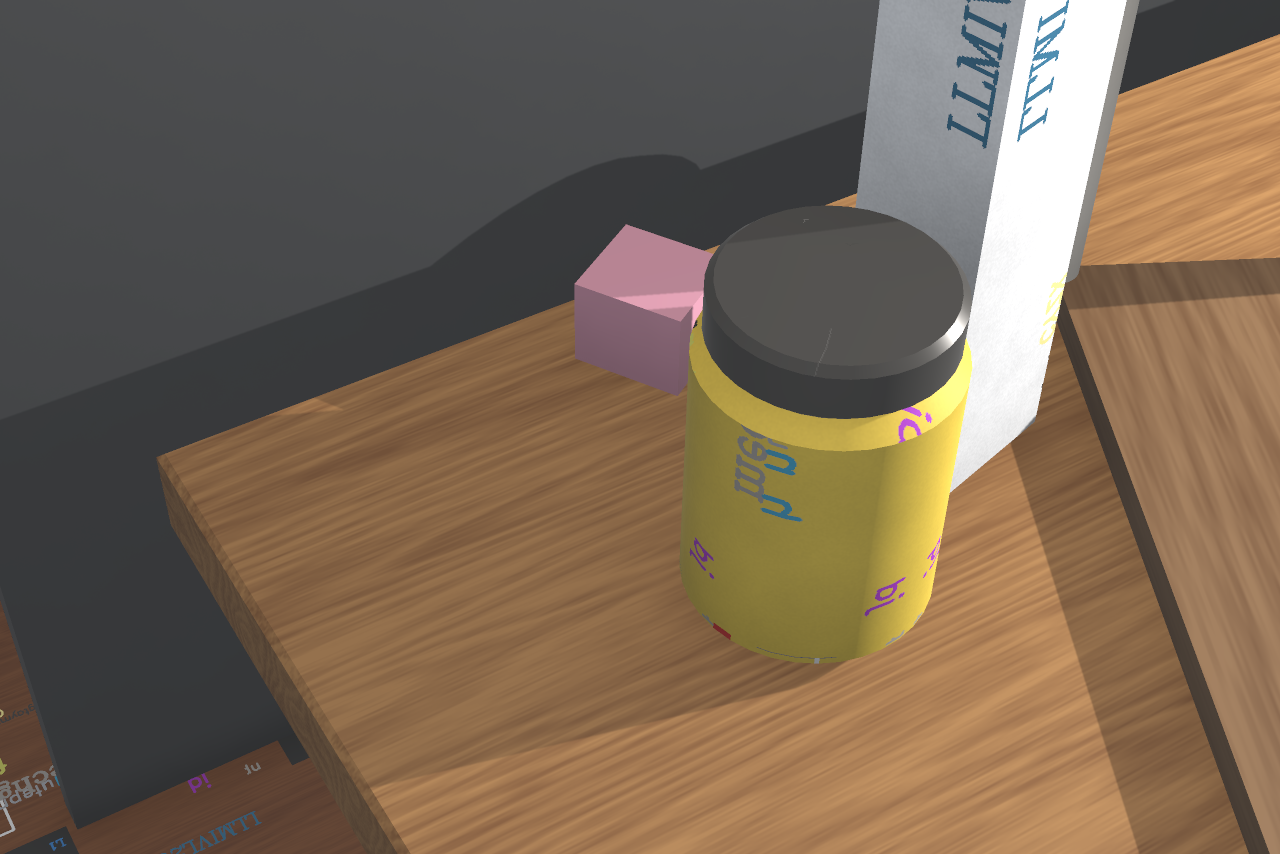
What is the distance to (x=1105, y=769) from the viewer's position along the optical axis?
443 millimetres

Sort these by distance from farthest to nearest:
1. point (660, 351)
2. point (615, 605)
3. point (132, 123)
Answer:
point (132, 123), point (660, 351), point (615, 605)

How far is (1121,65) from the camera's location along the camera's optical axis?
503mm

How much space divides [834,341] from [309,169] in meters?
0.579

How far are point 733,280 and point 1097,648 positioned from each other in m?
0.134

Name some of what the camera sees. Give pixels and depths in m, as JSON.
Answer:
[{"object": "jar", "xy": [822, 431], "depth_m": 0.408}]

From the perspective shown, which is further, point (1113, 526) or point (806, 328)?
point (1113, 526)

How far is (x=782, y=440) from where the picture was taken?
40.9cm

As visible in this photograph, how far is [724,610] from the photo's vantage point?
45.5 cm

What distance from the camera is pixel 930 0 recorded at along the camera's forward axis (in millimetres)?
416

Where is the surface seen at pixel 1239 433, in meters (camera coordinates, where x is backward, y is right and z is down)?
(-0.508, 0.156, 0.002)

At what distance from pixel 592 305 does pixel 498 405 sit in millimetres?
37

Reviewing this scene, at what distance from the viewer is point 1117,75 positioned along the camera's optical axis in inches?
19.87

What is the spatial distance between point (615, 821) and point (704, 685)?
43 mm

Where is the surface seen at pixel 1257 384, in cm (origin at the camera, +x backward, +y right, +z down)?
(-52.2, 16.5, -1.1)

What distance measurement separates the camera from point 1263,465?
1.640 ft

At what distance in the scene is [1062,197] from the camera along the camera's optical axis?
46.2 cm

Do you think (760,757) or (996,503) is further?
(996,503)
